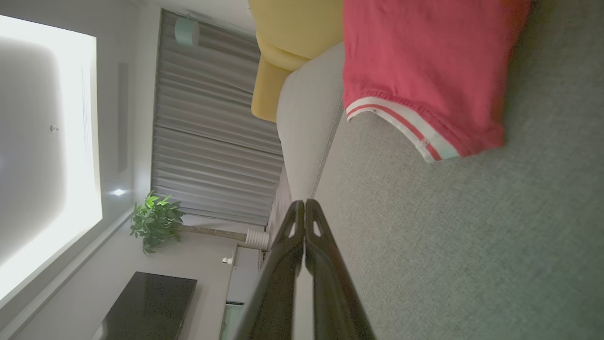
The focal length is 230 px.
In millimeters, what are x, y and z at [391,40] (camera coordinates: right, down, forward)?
(68, -112, 173)

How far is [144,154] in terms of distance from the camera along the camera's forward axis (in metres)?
3.475

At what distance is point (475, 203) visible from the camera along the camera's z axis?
0.137 metres

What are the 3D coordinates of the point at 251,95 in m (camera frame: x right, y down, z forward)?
(-0.762, -1.404, 3.488)

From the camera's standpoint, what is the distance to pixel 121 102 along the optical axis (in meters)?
2.945

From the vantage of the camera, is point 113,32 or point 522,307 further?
point 113,32

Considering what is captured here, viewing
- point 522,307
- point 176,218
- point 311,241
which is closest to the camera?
point 311,241

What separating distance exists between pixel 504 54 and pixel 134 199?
4575 mm

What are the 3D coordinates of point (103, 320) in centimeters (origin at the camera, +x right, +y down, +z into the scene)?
(-186.2, 122.9, 208.6)

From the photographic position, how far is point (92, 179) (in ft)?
8.613

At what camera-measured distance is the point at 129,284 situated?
248.8cm

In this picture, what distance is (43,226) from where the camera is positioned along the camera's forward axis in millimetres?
2124

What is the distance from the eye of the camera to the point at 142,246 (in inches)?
119.49

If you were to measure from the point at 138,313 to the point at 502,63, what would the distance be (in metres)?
3.028

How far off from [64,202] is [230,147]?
6.900 feet

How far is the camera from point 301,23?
2.402 ft

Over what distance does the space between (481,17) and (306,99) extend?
30.60 inches

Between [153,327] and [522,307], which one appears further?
[153,327]

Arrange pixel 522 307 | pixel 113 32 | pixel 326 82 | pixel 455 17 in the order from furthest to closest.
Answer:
pixel 113 32 → pixel 326 82 → pixel 455 17 → pixel 522 307

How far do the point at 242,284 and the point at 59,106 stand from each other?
2.490m

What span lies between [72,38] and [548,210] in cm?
321.5

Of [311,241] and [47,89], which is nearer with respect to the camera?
[311,241]

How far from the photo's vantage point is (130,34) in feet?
9.200
